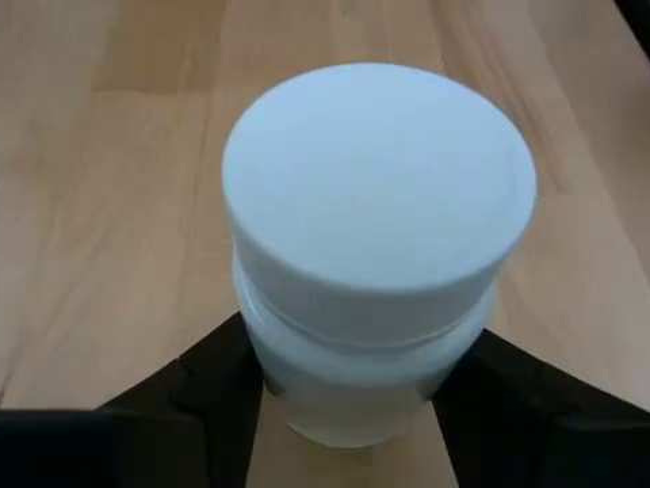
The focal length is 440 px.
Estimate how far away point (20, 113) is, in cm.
15.9
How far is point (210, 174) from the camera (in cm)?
14.9
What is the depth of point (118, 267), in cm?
13.0
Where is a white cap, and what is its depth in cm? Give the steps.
Position in the image: (381, 171)
Endpoints: (228, 205), (534, 205)
Apparent size = 534 − 228 = 306 px
Physical size ≈ 3.5 cm
Distance = focal length × physical size / apparent size = 440 × 3.5 / 306 = 5.0 cm
